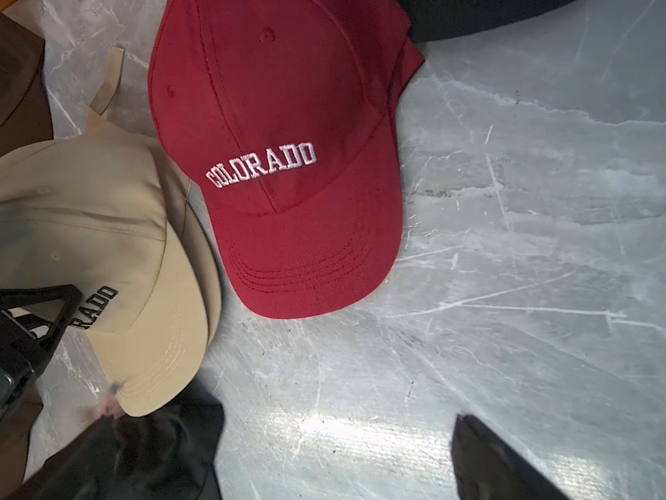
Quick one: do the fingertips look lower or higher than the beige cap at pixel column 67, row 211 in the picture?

Lower

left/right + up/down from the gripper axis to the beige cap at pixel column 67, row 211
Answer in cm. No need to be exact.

Left: 19 cm / down: 2 cm

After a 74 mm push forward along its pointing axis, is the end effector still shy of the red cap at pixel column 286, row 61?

Yep

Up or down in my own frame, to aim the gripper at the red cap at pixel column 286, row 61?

Up

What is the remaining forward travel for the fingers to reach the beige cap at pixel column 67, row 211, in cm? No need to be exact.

~21 cm

